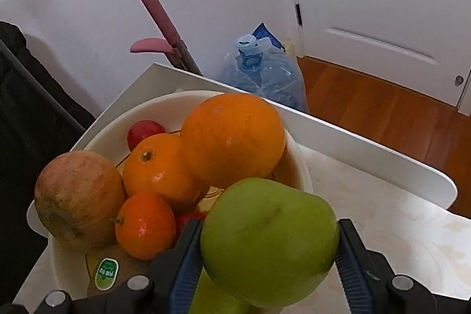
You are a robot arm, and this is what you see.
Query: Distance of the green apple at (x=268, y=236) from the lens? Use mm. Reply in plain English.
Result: From the lens, the green apple at (x=268, y=236) is about 89mm away.
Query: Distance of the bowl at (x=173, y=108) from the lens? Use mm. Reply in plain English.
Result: From the lens, the bowl at (x=173, y=108) is about 221mm away.
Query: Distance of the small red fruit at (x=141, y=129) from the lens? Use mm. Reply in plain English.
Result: From the lens, the small red fruit at (x=141, y=129) is about 209mm away.
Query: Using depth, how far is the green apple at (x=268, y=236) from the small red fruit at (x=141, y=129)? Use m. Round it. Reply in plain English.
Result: Measured point to point, the green apple at (x=268, y=236) and the small red fruit at (x=141, y=129) are 0.16m apart.
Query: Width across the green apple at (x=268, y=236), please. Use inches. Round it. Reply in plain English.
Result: To grasp the green apple at (x=268, y=236), the gripper must open about 2in.
